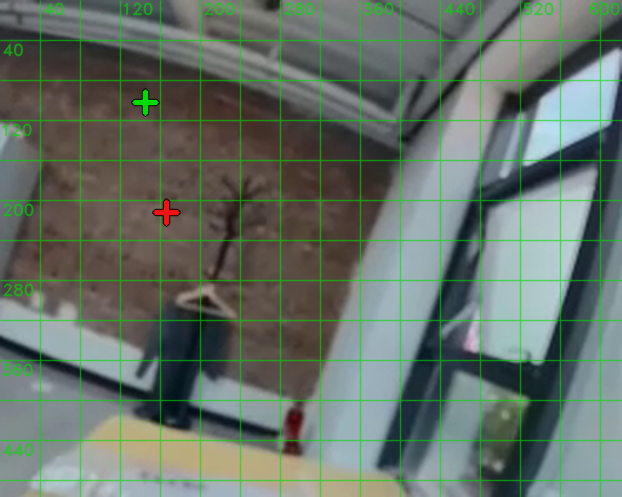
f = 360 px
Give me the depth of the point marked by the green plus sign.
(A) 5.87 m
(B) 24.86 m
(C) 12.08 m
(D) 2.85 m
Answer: (D)
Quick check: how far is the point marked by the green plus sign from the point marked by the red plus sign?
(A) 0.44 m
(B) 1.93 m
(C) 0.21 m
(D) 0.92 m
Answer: (D)
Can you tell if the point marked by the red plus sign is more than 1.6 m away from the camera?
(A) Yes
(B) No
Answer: (A)
